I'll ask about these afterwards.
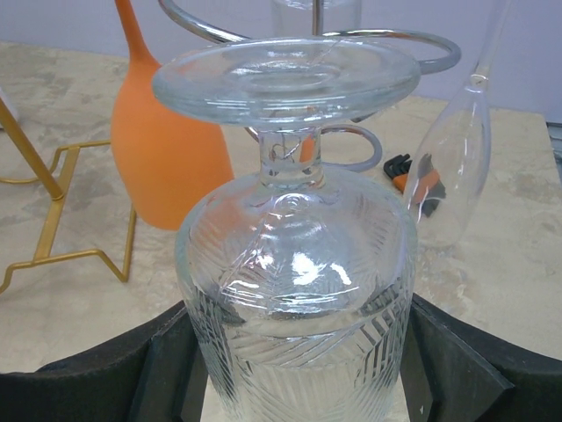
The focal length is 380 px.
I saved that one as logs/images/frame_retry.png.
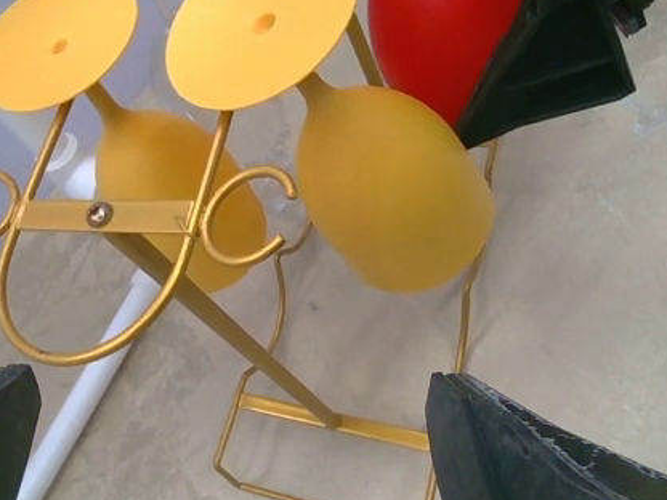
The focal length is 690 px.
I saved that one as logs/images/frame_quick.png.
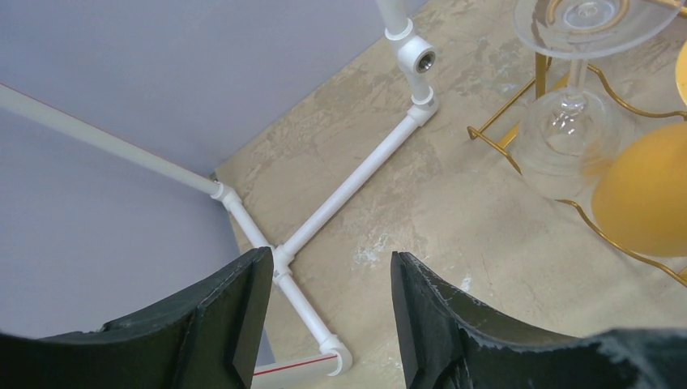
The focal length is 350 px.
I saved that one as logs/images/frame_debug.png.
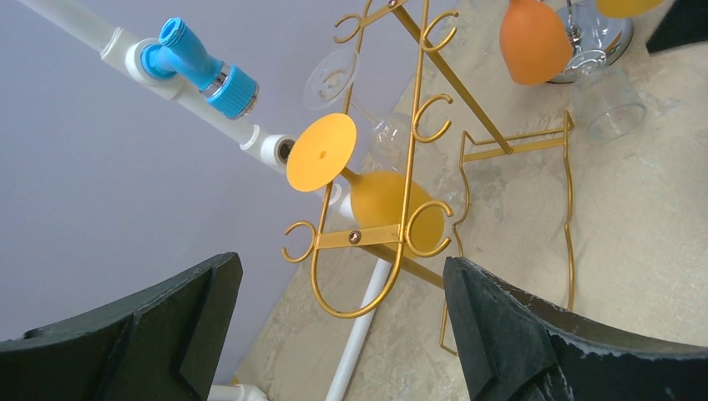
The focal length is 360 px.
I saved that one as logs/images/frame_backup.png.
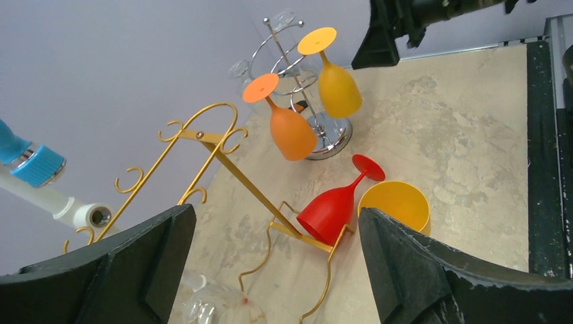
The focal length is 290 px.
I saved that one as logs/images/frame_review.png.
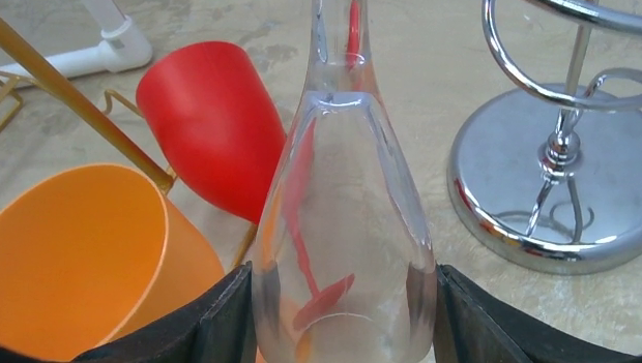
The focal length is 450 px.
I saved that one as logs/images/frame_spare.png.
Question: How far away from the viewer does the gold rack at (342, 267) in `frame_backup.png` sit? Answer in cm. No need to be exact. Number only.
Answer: 69

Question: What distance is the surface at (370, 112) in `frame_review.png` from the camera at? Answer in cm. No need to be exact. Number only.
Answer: 70

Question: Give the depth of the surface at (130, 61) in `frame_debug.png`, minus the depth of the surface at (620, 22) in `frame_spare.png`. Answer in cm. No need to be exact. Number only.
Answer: 40

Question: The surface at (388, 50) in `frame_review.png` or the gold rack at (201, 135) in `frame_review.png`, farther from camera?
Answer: surface at (388, 50) in `frame_review.png`

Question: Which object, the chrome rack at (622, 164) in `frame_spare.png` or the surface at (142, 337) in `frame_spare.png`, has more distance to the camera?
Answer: chrome rack at (622, 164) in `frame_spare.png`

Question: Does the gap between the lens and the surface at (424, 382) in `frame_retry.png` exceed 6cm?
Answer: Yes.

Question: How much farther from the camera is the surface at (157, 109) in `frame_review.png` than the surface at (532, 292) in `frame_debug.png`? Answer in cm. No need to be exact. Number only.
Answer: 25

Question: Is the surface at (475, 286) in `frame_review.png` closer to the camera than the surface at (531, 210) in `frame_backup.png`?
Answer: Yes.

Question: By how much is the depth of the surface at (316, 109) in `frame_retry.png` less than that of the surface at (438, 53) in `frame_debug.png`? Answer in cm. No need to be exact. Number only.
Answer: 51

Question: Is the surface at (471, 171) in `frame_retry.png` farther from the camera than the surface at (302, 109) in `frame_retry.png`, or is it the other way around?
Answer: surface at (471, 171) in `frame_retry.png`

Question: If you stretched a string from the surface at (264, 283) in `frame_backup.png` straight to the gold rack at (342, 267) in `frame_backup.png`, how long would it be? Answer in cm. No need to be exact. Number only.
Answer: 17

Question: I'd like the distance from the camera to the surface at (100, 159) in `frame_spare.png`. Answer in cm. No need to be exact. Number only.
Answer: 43

